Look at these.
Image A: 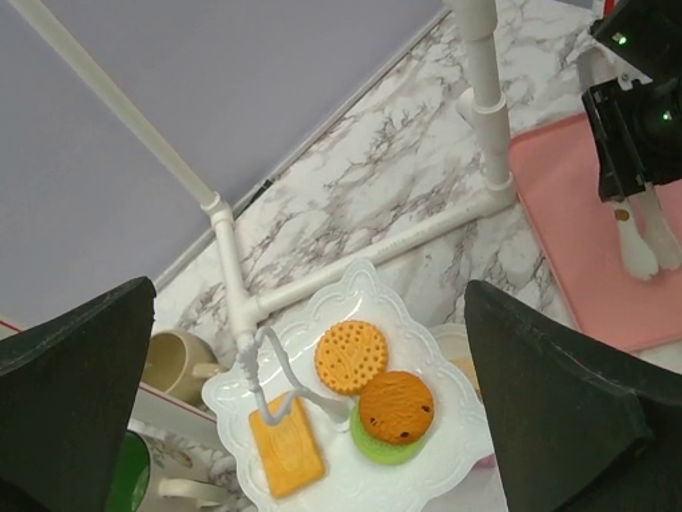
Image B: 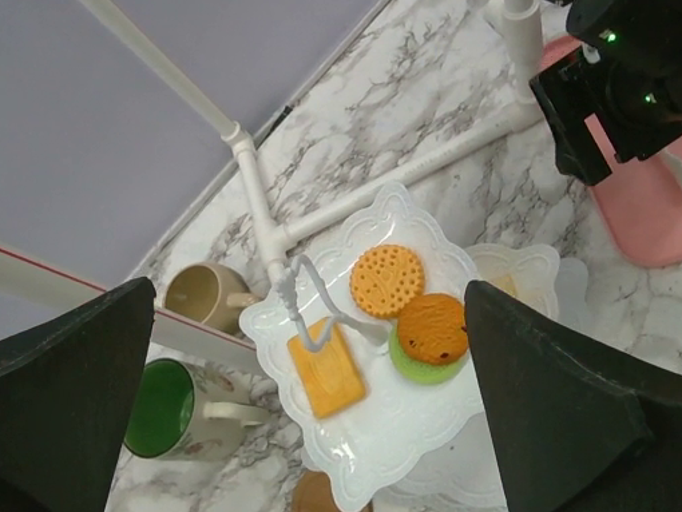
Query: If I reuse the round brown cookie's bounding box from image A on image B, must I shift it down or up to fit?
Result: up
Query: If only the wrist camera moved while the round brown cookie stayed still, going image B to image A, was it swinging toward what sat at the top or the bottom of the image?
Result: the top
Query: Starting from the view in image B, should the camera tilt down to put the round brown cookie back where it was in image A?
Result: no
